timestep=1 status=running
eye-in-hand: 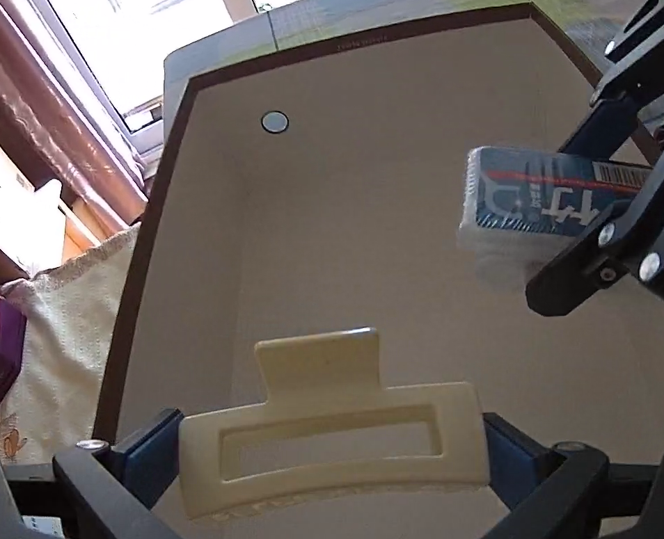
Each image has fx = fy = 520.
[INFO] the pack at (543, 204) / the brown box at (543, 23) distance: 19.6 centimeters
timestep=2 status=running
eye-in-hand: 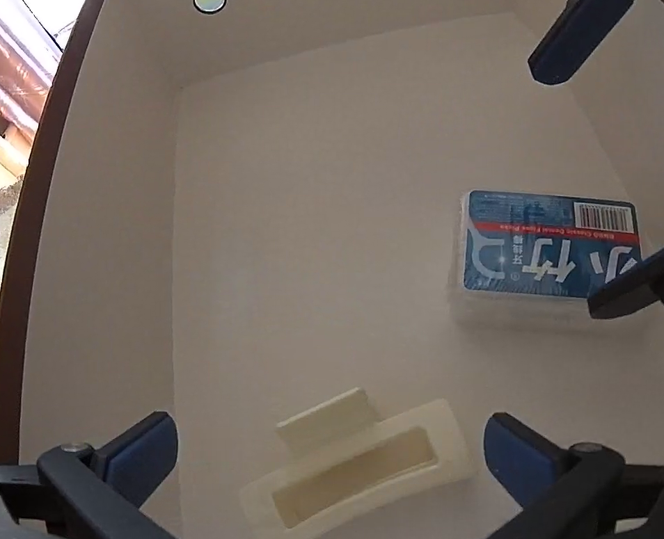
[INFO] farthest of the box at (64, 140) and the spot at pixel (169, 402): the spot at pixel (169, 402)
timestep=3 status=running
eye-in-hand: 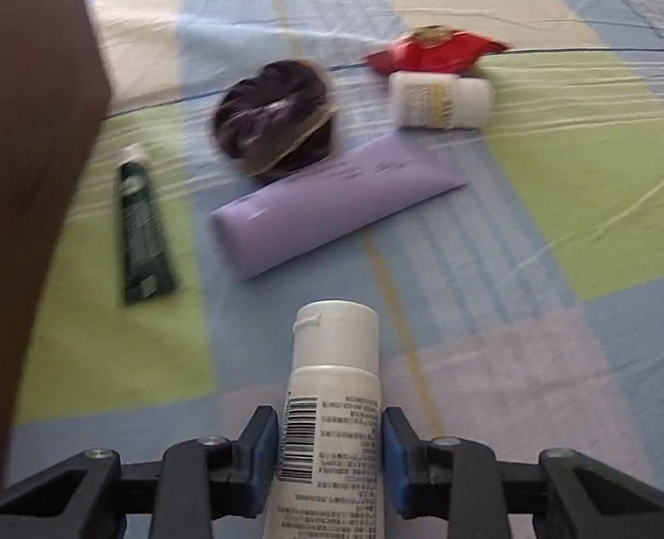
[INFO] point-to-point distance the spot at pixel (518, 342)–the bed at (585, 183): 10.2 centimeters
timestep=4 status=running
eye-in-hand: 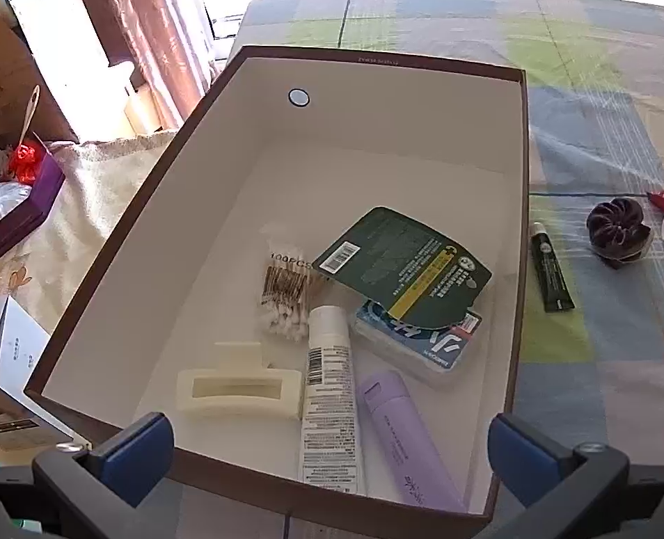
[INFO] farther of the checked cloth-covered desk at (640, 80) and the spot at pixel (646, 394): the checked cloth-covered desk at (640, 80)
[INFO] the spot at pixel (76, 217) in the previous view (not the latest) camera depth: 22.5 centimeters
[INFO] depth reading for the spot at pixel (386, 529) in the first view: 22.9 centimeters
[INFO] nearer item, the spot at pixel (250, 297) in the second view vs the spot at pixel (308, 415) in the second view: the spot at pixel (308, 415) in the second view
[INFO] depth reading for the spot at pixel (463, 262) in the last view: 38.4 centimeters
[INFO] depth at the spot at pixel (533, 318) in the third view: 19.5 centimeters
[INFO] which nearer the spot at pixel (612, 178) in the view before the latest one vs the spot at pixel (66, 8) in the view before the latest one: the spot at pixel (66, 8) in the view before the latest one
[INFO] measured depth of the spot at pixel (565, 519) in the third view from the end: 6.9 centimeters
